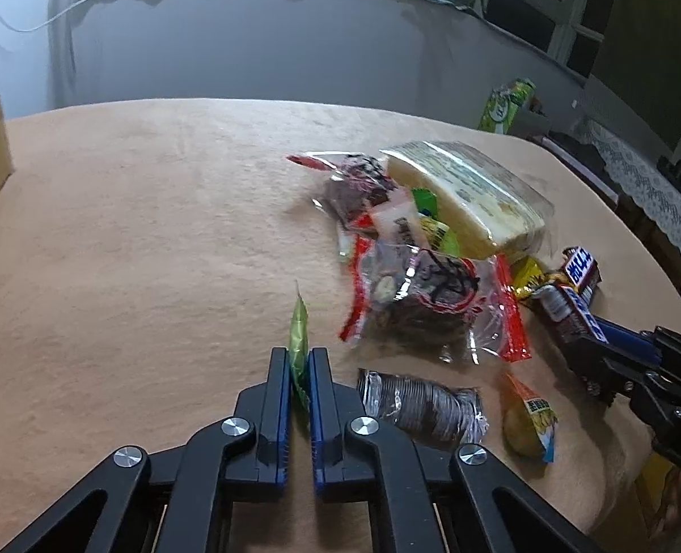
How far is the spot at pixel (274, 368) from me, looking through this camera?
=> 105 millimetres
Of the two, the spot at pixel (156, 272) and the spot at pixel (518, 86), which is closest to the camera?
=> the spot at pixel (156, 272)
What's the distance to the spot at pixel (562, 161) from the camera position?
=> 763 millimetres
